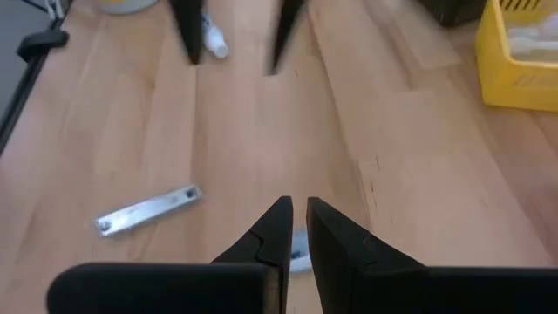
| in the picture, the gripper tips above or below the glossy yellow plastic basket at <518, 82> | Below. |
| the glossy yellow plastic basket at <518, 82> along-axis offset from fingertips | 13 cm. |
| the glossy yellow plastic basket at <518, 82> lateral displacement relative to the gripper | Right by 18 cm. |
